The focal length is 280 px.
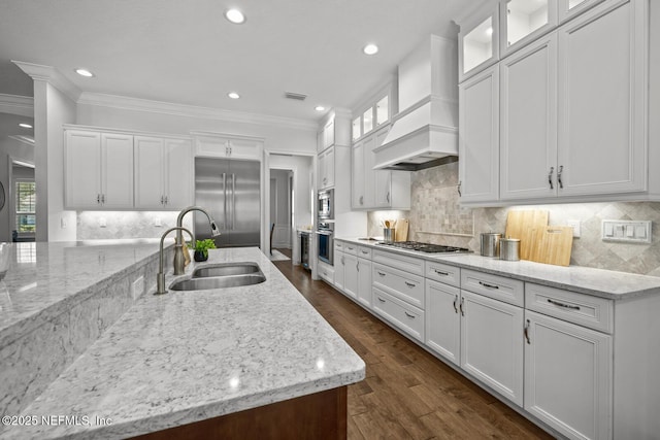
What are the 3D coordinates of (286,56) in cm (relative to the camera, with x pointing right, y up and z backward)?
(-48, 178, -305)

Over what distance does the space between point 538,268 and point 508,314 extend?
38cm

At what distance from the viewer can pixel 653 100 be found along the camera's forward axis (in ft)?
4.43

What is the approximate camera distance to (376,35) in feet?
8.83

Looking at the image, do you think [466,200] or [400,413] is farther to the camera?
[466,200]

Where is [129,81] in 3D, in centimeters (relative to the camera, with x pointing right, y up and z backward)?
(-257, 177, -361)

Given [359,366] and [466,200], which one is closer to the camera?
[359,366]

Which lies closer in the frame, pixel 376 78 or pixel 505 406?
pixel 505 406

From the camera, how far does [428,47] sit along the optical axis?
2668 mm

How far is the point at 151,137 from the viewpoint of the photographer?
3949 mm

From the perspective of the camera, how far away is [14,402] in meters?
0.48

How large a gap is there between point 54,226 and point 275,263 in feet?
14.3

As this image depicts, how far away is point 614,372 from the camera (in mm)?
1281

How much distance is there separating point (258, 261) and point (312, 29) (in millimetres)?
2178

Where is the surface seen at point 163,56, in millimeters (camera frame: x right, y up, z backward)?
(-1795, 1767, -3029)

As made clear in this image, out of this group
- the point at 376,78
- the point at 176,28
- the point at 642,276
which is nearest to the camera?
the point at 642,276

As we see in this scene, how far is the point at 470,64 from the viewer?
2383mm

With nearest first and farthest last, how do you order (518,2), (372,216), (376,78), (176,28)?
(518,2)
(176,28)
(376,78)
(372,216)

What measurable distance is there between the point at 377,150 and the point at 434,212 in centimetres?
97

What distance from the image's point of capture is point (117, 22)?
2500 mm

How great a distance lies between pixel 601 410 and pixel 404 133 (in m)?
2.40

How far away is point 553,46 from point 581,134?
1.93ft

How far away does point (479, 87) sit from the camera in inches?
88.0
